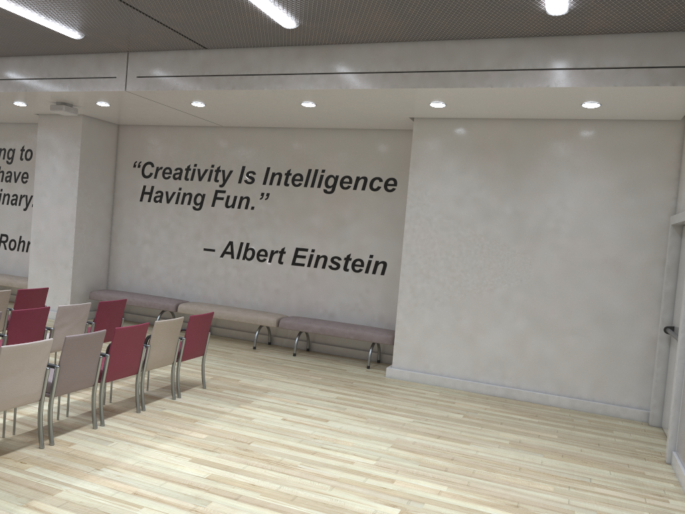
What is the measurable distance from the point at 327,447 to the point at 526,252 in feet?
12.2

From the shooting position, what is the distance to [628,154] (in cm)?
700

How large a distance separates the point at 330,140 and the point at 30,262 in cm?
574

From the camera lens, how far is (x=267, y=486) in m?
4.34

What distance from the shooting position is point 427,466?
16.4 feet

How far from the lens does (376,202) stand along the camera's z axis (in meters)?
9.02

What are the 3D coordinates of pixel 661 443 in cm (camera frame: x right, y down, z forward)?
(332, 193, 616)

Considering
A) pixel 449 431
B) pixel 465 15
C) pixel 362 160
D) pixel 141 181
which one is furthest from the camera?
pixel 141 181

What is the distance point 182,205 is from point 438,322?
5.04 m

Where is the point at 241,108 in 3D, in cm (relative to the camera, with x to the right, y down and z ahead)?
(-140, -207, 822)

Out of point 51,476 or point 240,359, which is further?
point 240,359

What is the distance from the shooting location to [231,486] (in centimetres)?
430

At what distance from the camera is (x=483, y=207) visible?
7.61 meters

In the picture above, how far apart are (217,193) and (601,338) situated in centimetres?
632

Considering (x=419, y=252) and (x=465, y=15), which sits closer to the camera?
(x=465, y=15)

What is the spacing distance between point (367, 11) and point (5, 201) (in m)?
9.37

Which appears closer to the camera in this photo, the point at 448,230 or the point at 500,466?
the point at 500,466

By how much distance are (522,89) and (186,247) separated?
21.0 feet

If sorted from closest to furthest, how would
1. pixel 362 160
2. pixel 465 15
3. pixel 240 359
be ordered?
1. pixel 465 15
2. pixel 240 359
3. pixel 362 160

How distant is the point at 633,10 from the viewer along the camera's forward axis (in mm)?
5074

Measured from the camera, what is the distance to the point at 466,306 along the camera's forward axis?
7.70 meters

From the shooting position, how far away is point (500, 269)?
7540 mm

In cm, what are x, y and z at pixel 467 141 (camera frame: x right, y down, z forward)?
(162, -150, 767)
